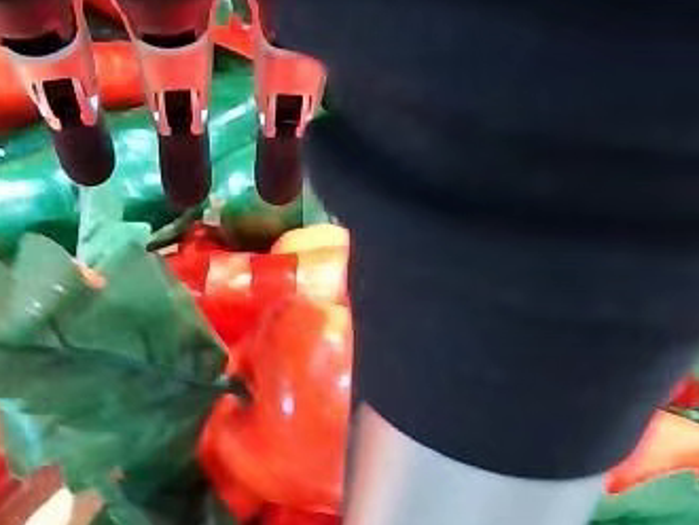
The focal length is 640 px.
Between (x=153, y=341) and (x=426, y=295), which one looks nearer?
(x=426, y=295)

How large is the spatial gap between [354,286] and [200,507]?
84 millimetres

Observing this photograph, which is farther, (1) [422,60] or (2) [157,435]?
(2) [157,435]

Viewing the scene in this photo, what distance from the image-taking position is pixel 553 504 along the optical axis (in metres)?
0.07

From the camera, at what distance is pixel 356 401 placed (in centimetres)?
7.0

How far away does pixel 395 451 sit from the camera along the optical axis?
0.218 ft

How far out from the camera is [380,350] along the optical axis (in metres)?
0.06

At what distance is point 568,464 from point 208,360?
7.6 cm

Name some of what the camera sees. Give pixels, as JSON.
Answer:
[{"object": "green cucumber", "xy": [7, 200]}]

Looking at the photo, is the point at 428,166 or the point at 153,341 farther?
the point at 153,341

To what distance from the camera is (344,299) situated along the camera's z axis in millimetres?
164

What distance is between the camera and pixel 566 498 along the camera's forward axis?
0.217ft

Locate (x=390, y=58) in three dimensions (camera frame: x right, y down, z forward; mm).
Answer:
(3, -15, 52)

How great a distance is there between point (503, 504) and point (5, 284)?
0.10 metres

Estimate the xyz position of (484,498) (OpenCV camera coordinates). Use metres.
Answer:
(0.014, 0.024, 0.065)

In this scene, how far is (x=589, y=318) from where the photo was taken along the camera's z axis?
5.4 centimetres

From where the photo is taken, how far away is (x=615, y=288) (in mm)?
53

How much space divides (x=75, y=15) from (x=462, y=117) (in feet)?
0.31
